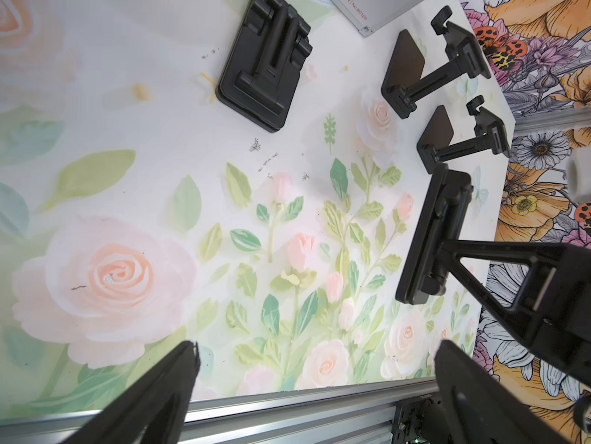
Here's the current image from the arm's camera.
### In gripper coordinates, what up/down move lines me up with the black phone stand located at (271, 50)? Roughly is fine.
4 inches up.

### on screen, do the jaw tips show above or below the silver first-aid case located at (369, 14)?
Below.

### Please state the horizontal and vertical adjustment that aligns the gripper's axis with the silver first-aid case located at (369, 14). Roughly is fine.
3 inches to the right, 6 inches up.

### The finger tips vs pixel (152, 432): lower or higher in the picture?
Higher.

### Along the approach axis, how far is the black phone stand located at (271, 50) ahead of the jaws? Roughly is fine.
Approx. 9 inches.

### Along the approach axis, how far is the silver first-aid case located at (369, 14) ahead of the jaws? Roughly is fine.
Approx. 13 inches.

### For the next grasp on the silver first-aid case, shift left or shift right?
Right.

